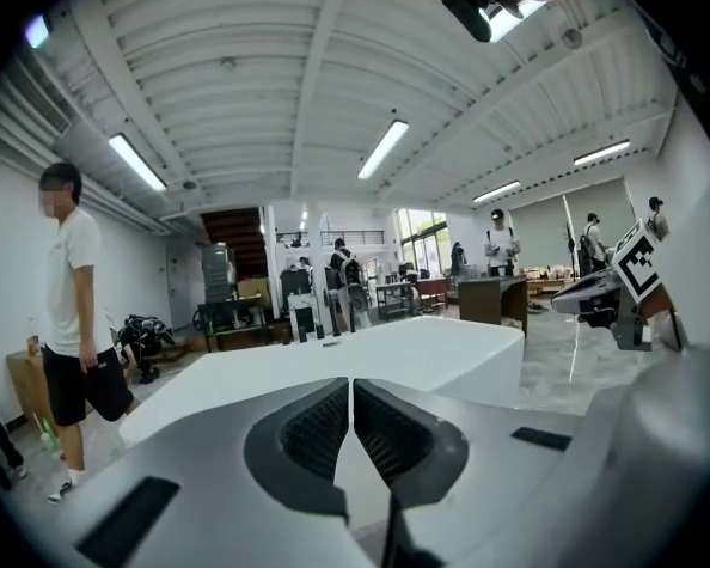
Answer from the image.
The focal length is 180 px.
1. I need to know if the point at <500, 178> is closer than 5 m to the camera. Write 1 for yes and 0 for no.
1
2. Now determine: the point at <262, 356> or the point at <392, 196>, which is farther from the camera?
point at <392, 196>
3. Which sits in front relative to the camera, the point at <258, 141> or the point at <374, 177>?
point at <258, 141>
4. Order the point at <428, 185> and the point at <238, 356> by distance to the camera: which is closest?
point at <238, 356>
